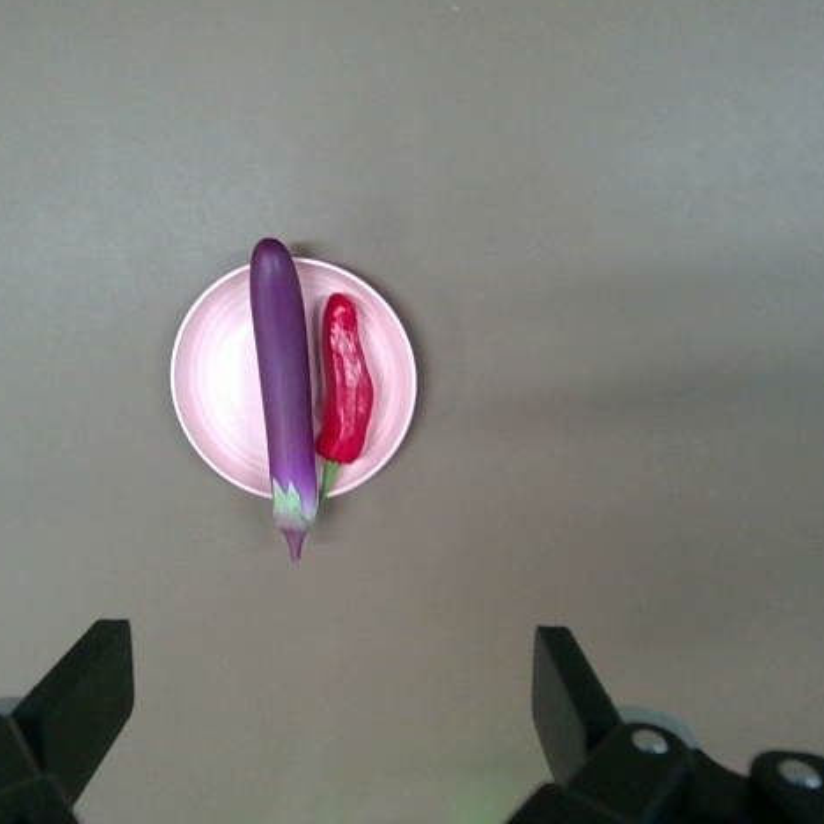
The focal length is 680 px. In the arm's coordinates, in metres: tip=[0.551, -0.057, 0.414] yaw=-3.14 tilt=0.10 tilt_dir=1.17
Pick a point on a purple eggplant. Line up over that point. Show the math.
Purple eggplant: pixel (275, 287)
Going straight down, the gripper lands at: (384, 395)
Offset right in the picture: about -0.076 m
Offset up in the picture: about 0.090 m
Picture right, in the arm's axes = (cos(yaw), sin(yaw)) = (cos(-3.14), sin(-3.14)) = (-1.000, -0.002)
Picture up, in the arm's axes = (-sin(yaw), cos(yaw)) = (0.002, -1.000)
Move = offset right * picture right + offset up * picture up = -0.076 * (-1.000, -0.002) + 0.090 * (0.002, -1.000) = (0.076, -0.090) m
Target = tip + move = (0.551, -0.057) + (0.076, -0.090) = (0.627, -0.147) m
Length of the move = sqrt(0.076^2 + (-0.090)^2) = 0.118 m
Already lined up (within 0.02 m)? 0.118 >= 0.02, so no
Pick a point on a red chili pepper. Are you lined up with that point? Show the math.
Red chili pepper: pixel (349, 393)
Going straight down, the gripper lands at: (384, 395)
Offset right in the picture: about -0.026 m
Offset up in the picture: about 0.008 m
Picture right, in the arm's axes = (cos(yaw), sin(yaw)) = (cos(-3.14), sin(-3.14)) = (-1.000, -0.002)
Picture up, in the arm's axes = (-sin(yaw), cos(yaw)) = (0.002, -1.000)
Move = offset right * picture right + offset up * picture up = -0.026 * (-1.000, -0.002) + 0.008 * (0.002, -1.000) = (0.026, -0.008) m
Target = tip + move = (0.551, -0.057) + (0.026, -0.008) = (0.577, -0.065) m
Length of the move = sqrt(0.026^2 + (-0.008)^2) = 0.027 m
Lined up (within 0.02 m)? 0.027 >= 0.02, so no
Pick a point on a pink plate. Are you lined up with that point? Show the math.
Pink plate: pixel (217, 393)
Going straight down, the gripper lands at: (384, 395)
Offset right in the picture: about -0.139 m
Offset up in the picture: about 0.004 m
Picture right, in the arm's axes = (cos(yaw), sin(yaw)) = (cos(-3.14), sin(-3.14)) = (-1.000, -0.002)
Picture up, in the arm's axes = (-sin(yaw), cos(yaw)) = (0.002, -1.000)
Move = offset right * picture right + offset up * picture up = -0.139 * (-1.000, -0.002) + 0.004 * (0.002, -1.000) = (0.139, -0.004) m
Target = tip + move = (0.551, -0.057) + (0.139, -0.004) = (0.690, -0.061) m
Length of the move = sqrt(0.139^2 + (-0.004)^2) = 0.139 m
Lined up (within 0.02 m)? 0.139 >= 0.02, so no
